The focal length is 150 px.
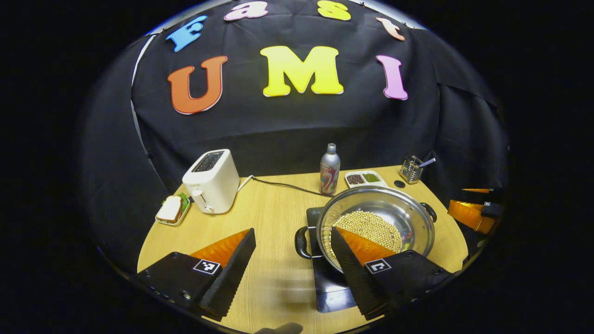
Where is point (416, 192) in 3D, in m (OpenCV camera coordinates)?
(0.449, 0.098, 0.415)

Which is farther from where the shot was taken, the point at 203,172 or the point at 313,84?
the point at 313,84

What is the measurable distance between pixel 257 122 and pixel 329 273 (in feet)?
1.973

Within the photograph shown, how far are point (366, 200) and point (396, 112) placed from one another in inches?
22.95

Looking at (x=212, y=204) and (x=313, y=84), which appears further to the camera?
(x=313, y=84)

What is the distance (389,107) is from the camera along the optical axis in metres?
0.566

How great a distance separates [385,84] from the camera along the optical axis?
501 millimetres

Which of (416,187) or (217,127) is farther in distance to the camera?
(217,127)

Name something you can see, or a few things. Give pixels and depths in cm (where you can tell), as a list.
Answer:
- black cable [282, 184]
- wooden table [260, 218]: 40.9 cm
- small plate [168, 221]
- wire holder [411, 169]
- metal bottle [330, 169]: 43.2 cm
- white toaster [211, 181]: 35.7 cm

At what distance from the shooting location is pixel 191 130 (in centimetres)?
52.9

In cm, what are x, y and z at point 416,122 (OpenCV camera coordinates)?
(62.6, -27.8, 55.2)

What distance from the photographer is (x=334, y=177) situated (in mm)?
446

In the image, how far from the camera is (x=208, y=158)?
0.463m

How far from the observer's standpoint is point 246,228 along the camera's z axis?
14.66 inches

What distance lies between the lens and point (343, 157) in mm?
688

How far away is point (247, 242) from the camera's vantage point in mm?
112

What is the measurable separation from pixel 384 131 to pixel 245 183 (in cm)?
71.0

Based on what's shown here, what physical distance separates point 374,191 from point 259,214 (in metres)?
0.330
